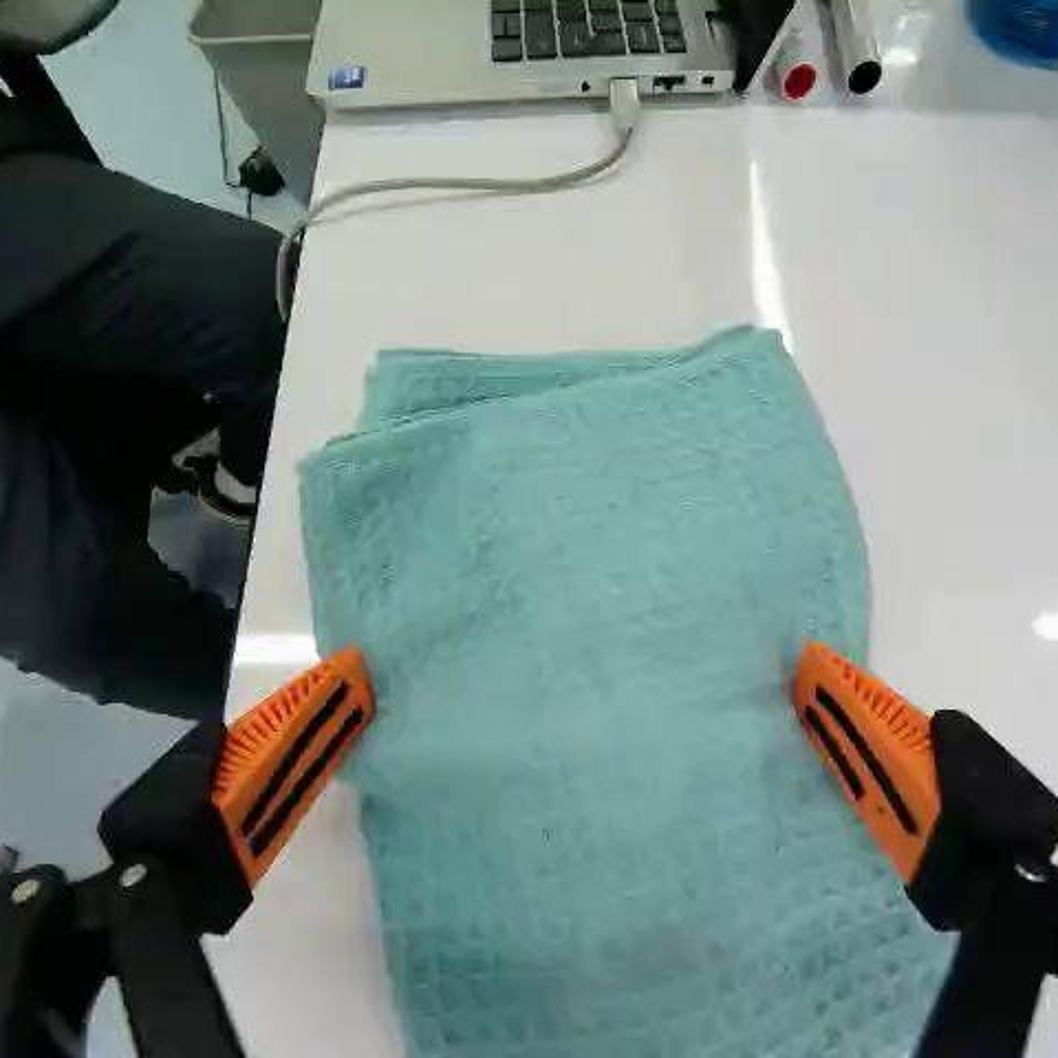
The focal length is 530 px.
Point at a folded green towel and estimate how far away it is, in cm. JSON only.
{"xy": [600, 552], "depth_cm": 17.9}
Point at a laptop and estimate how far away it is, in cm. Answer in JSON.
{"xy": [534, 47], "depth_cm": 27.6}
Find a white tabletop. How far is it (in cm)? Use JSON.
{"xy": [1017, 331], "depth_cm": 22.7}
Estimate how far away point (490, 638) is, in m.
0.17
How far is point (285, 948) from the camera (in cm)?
14.9
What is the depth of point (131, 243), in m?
0.44
